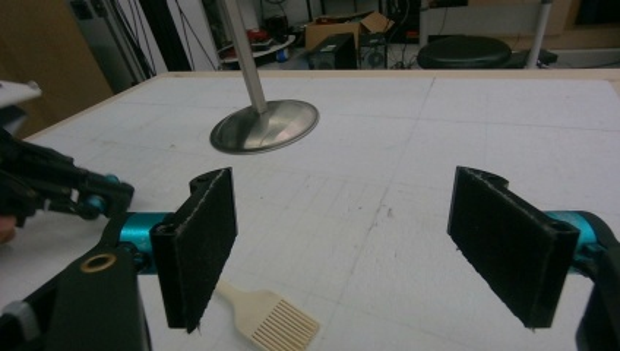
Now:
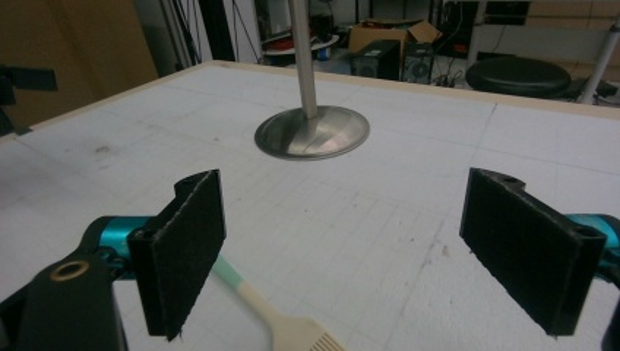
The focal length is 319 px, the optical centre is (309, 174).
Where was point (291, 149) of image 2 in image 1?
[247, 145]
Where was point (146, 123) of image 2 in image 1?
[101, 140]
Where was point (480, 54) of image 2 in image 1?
[430, 38]
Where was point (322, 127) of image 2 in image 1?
[274, 120]
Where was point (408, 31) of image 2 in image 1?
[361, 23]
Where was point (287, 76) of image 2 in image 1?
[239, 78]
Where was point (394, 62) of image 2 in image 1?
[350, 54]
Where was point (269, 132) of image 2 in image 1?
[224, 132]
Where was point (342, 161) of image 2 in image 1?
[295, 148]
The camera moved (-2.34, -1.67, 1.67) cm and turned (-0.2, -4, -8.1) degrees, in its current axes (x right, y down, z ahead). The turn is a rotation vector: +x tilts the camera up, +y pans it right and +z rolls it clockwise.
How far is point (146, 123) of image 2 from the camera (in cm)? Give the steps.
Same point in image 1: (101, 140)
Lens distortion: small
Corrected for the turn = (101, 140) rotated by (0.2, 4, 8.1) degrees = (138, 114)
Shift in y = 114 − 123 = -9 px, too small to triangulate
Depth ≈ 48.6 cm
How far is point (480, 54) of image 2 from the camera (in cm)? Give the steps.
Same point in image 1: (430, 38)
Lens distortion: small
Corrected for the turn = (430, 38) rotated by (0.2, 4, 8.1) degrees = (475, 53)
Shift in x = 475 − 480 = -5 px, too small to triangulate
Depth ≈ 197.6 cm
